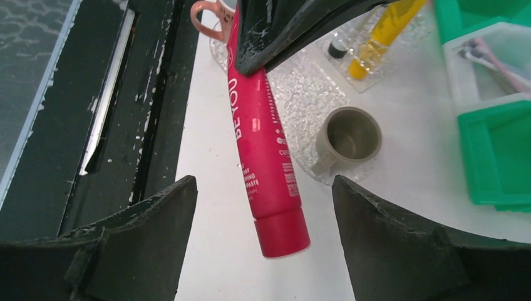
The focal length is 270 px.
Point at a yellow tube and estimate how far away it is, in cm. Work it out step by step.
Position in the image: (371, 49)
Edges: (374, 26), (393, 41)
Span in pixels = √((393 − 374)² + (41 − 26)²) = 24 px
True span ≈ 2.8 cm
Distance = focal length × true span ÷ span in pixels = 270 × 2.8 ÷ 24 = 31.5 cm
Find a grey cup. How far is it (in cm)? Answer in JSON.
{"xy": [349, 136], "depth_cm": 33.3}
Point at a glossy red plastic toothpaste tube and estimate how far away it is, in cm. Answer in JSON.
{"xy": [273, 197], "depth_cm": 14.3}
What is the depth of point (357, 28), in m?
0.323
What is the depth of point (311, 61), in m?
0.387
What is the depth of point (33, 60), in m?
0.321
